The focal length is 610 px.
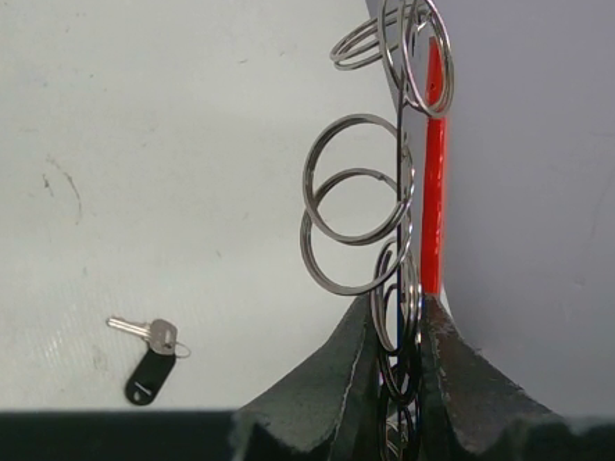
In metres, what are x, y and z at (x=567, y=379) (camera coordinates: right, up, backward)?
(0.353, -0.204, -0.775)

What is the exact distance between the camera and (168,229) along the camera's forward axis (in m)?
0.477

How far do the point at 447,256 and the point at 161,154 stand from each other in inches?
19.38

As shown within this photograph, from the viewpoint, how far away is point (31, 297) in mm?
390

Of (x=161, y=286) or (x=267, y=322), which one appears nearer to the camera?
(x=161, y=286)

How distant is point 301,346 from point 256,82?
0.837 ft

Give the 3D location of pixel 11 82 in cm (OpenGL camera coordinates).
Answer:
(-18.5, 9.4, -41.7)

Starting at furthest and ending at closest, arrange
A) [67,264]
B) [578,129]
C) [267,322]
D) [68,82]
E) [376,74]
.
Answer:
1. [376,74]
2. [578,129]
3. [267,322]
4. [68,82]
5. [67,264]

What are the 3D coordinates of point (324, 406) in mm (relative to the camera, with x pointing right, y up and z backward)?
(2, -23, -79)

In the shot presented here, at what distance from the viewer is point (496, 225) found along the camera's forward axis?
80.4cm

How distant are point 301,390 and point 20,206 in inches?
14.16

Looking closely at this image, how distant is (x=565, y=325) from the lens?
0.765 metres

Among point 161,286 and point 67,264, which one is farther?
point 161,286

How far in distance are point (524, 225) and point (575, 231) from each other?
0.069m

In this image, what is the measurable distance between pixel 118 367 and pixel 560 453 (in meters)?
0.418

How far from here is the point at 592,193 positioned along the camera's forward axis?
0.718 meters

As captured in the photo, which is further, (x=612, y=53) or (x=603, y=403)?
(x=603, y=403)

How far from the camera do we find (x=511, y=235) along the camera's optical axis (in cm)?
79.3

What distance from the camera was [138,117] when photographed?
48.4 centimetres

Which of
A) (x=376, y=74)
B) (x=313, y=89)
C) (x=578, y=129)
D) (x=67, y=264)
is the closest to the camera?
(x=67, y=264)

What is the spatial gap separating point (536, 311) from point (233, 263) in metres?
0.466

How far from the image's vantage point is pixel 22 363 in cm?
37.7

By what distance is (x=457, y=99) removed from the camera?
81.3 cm
